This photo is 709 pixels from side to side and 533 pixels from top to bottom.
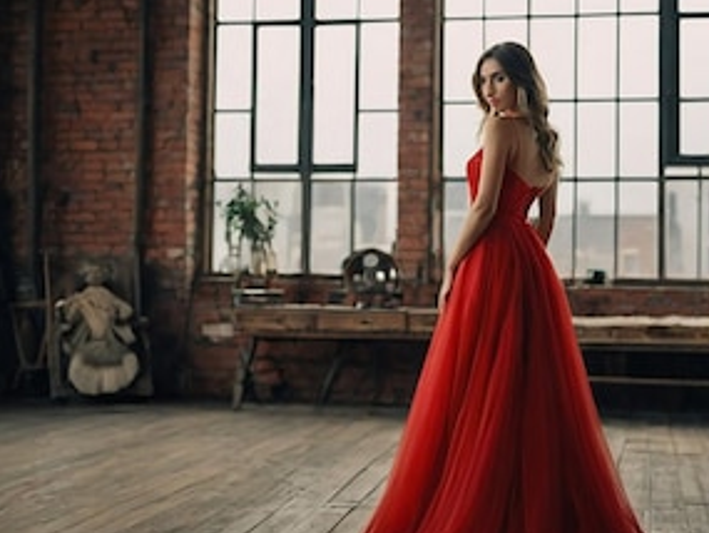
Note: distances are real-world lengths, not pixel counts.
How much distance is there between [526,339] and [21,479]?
2.55 metres

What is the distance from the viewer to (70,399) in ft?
28.5

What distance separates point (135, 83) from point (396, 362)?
259 centimetres

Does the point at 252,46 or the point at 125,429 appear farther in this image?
the point at 252,46

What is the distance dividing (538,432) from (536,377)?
0.56ft

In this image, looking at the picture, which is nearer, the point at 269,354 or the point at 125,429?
the point at 125,429

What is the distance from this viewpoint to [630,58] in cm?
869

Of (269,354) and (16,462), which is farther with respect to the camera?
(269,354)

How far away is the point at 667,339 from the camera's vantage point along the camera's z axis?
25.8ft

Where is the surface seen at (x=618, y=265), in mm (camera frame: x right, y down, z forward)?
(1689, -10, 8641)

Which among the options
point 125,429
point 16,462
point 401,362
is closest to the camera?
point 16,462

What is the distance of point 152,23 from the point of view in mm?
9022

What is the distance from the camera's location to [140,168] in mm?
8938

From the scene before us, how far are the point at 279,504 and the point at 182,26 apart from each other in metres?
4.67

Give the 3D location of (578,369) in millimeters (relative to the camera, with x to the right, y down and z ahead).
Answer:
(686, 316, 4138)

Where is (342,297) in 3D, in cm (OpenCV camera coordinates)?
(-8, 20, 877)

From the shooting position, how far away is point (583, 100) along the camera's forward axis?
8727mm

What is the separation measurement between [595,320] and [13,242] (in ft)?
12.9

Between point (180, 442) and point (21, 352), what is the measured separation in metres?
2.37

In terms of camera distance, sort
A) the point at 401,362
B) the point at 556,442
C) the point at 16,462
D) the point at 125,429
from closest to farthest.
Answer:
the point at 556,442
the point at 16,462
the point at 125,429
the point at 401,362

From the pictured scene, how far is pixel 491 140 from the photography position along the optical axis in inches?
164

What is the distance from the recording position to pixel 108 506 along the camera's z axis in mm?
5015

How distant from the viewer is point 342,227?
9001mm
